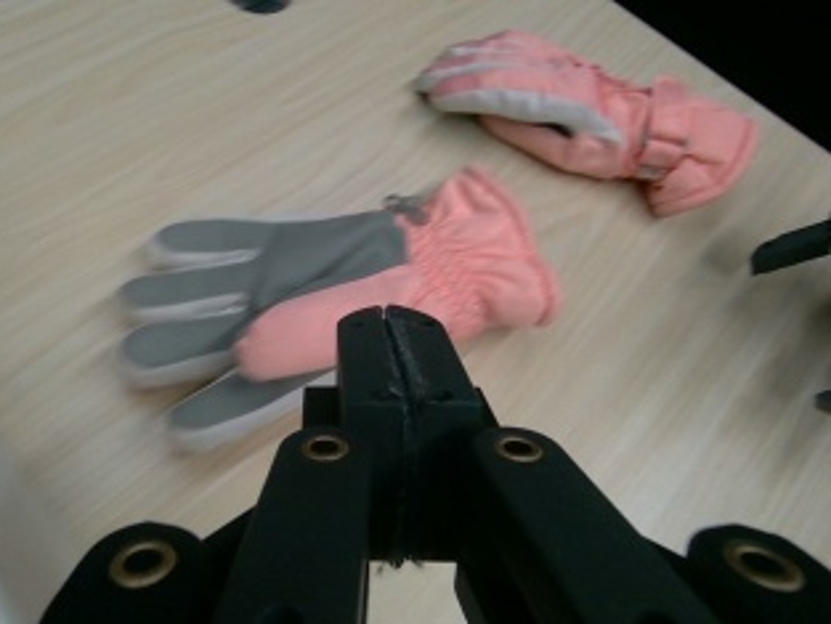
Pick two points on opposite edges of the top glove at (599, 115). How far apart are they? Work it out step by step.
Real size ≈ 19.2 cm
Opposite edges: (453, 46), (734, 179)
Size in pixels = √((734 − 453)² + (179 − 46)²) = 311 px
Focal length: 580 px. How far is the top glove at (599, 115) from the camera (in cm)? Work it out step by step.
Distance = focal length × real size / size in pixels = 580 × 19.2 / 311 = 35.8 cm
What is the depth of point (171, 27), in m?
0.385
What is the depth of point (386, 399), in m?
0.080
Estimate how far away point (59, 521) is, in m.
0.241
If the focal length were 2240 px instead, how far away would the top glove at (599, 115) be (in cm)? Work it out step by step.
Distance = focal length × real size / size in pixels = 2240 × 19.2 / 311 = 138.3 cm
